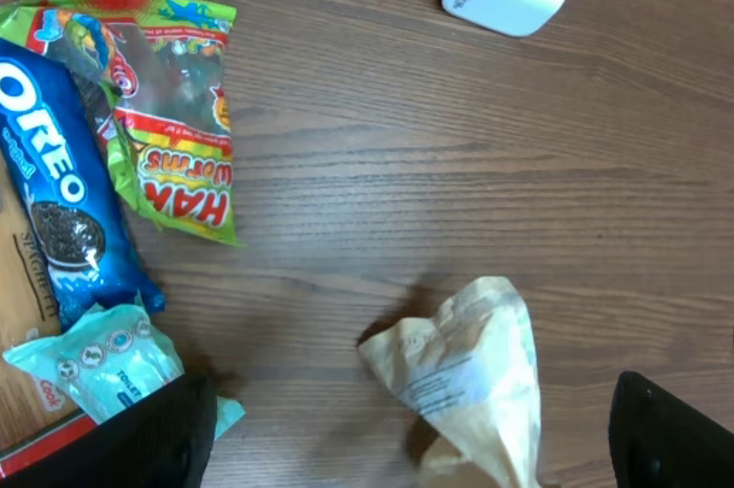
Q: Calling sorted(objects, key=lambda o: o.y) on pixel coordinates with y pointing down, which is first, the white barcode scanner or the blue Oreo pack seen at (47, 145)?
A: The white barcode scanner
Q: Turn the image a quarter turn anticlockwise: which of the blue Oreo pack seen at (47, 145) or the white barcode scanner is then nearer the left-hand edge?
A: The white barcode scanner
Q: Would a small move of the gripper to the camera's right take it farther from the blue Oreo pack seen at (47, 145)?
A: Yes
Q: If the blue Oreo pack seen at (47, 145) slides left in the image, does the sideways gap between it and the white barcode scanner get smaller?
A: No
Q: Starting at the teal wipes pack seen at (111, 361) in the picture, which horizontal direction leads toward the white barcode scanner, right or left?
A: Right
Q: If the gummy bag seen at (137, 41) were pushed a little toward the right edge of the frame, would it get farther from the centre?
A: No
